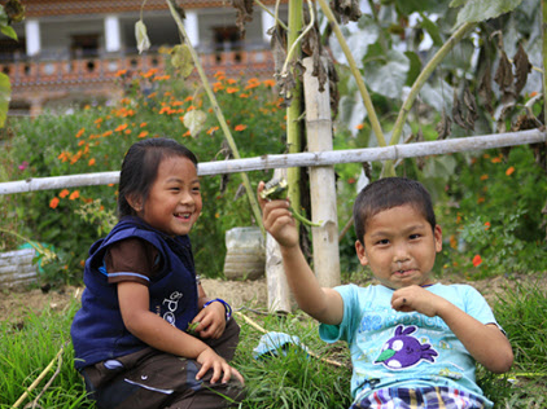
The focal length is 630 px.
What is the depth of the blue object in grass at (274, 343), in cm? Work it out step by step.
Endpoints: (253, 351), (300, 339)
True span ≈ 17.5 cm
Span in the image = √((300 − 253)² + (351 − 339)²) = 49 px
Distance = focal length × true span / span in the image = 630 × 17.5 / 49 = 225.0 cm
